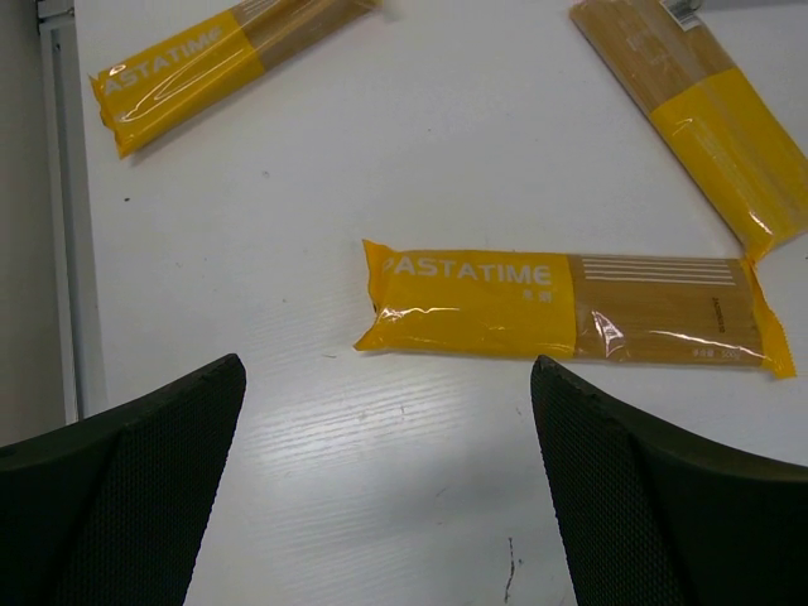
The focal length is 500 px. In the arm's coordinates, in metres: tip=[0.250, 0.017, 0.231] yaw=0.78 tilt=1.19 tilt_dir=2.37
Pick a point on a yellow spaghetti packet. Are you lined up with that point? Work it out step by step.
Yellow spaghetti packet: at (660, 309)
Where the gripper would land if lowered vertically: (413, 421)
Gap right in the picture ~ 0.175 m
Gap up in the picture ~ 0.074 m
Picture right, in the arm's axes = (cos(yaw), sin(yaw)) = (cos(0.78), sin(0.78)) = (0.711, 0.703)
Picture up, in the arm's axes = (-sin(yaw), cos(yaw)) = (-0.703, 0.711)
Move = gap right * picture right + gap up * picture up = 0.175 * (0.711, 0.703) + 0.074 * (-0.703, 0.711) = (0.072, 0.176) m
Target = tip + move = (0.250, 0.017) + (0.072, 0.176) = (0.322, 0.193) m
Distance to move = sqrt(0.072**2 + 0.176**2) = 0.190 m
Lined up (within 0.02 m)? 0.190 >= 0.02, so no
